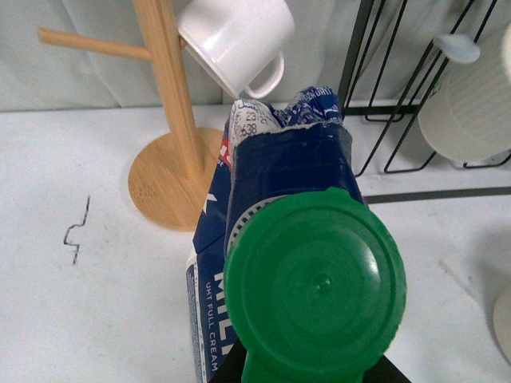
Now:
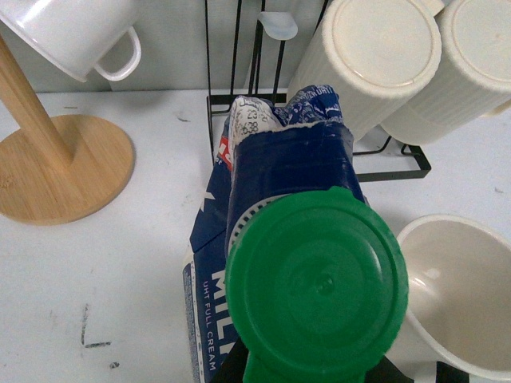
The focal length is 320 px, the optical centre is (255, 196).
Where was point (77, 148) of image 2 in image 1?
[206, 159]
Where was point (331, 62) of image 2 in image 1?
[510, 80]
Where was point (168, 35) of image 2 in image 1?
[291, 51]
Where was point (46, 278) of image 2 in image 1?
hidden
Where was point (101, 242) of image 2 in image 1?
hidden
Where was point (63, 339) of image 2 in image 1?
hidden
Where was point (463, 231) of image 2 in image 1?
out of view
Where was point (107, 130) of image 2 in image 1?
hidden
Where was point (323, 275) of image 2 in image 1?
on the gripper
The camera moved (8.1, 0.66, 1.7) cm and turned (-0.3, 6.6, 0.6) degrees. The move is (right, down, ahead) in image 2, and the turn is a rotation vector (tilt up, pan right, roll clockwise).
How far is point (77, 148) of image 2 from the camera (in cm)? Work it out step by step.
In image 1: (206, 159)
Lens distortion: small
Corrected for the turn = (206, 159) rotated by (0.3, -6.6, -0.6) degrees = (167, 157)
Disparity in x = 167 - 77 = 90 px
Pixels from centre = 167 - 255 = -88 px
Depth = (focal length * move right - pixels from centre * move ahead) / disparity = (320 * 8.1 - (-88) * 1.7) / 90 = (2592 - (-149.6)) / 90 = 2741.6 / 90 = 30.5 cm
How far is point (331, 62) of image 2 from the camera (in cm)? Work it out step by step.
In image 1: (510, 80)
Lens distortion: small
Corrected for the turn = (510, 80) rotated by (0.3, -6.6, -0.6) degrees = (454, 85)
Disparity in x = 454 - 331 = 123 px
Pixels from centre = 454 - 255 = 199 px
Depth = (focal length * move right - pixels from centre * move ahead) / disparity = (320 * 8.1 - 199 * 1.7) / 123 = (2592 - 338.3) / 123 = 2253.7 / 123 = 18.3 cm
